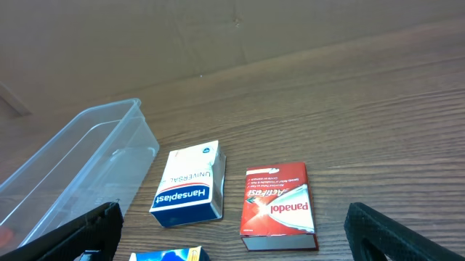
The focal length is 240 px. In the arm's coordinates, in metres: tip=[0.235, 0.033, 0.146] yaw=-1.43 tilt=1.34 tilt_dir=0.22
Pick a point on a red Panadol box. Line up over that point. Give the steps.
Red Panadol box: pixel (277, 206)
Spot straight below the gripper: below the picture
Offset right in the picture ≈ 0.011 m
Offset up in the picture ≈ 0.082 m
Picture right, in the arm's axes = (cos(yaw), sin(yaw)) = (cos(-1.43), sin(-1.43)) = (0.140, -0.990)
Picture up, in the arm's axes = (-sin(yaw), cos(yaw)) = (0.990, 0.140)
Move = offset right * picture right + offset up * picture up = 0.011 * (0.140, -0.990) + 0.082 * (0.990, 0.140) = (0.083, 0.001) m
Target = tip + move = (0.235, 0.033) + (0.083, 0.001) = (0.318, 0.034) m
Distance to move = sqrt(0.083^2 + 0.001^2) = 0.083 m
Lined up before moving (within 0.02 m)? 0.083 >= 0.02, so no
